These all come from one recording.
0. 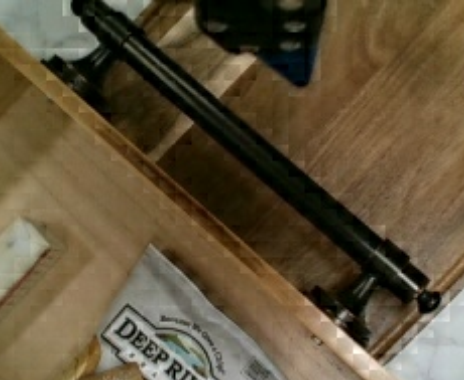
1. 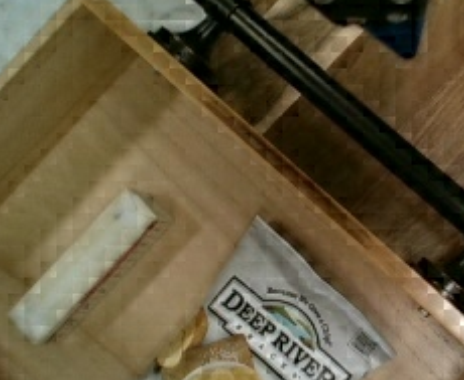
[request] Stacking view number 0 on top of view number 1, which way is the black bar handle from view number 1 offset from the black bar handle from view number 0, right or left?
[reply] right
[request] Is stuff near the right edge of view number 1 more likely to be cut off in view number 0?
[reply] no
